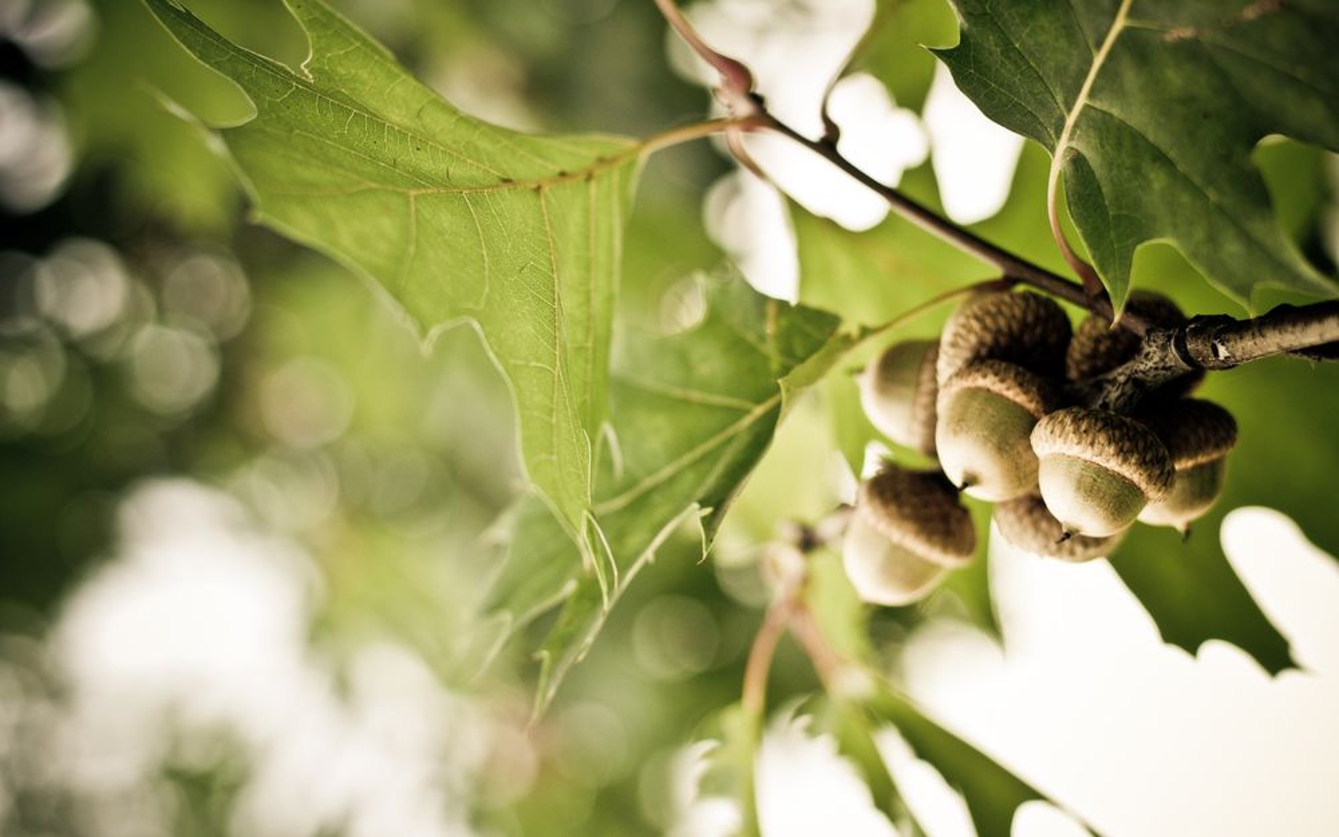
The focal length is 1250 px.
What's the camera's distance to the green oak leaf @ (670, 457)?
Options: 0.173 metres | 0.312 metres | 0.096 metres
=> 0.173 metres
What width must the gripper clear to close on the acorn cluster @ (1025, 443)?
Options: 0.021 metres | 0.043 metres | 0.010 metres | 0.090 metres
=> 0.043 metres
Order the acorn @ (1098, 469) and the thin twig @ (962, 233) by distance to the camera: which is closest?
Options: the thin twig | the acorn
=> the acorn
Not the length, the width: how wide is the acorn nut @ (905, 536)?
Options: 0.030 metres | 0.016 metres
=> 0.016 metres
Would you mind estimating how wide the acorn @ (1098, 469) is?
Options: 0.015 metres | 0.031 metres
=> 0.015 metres
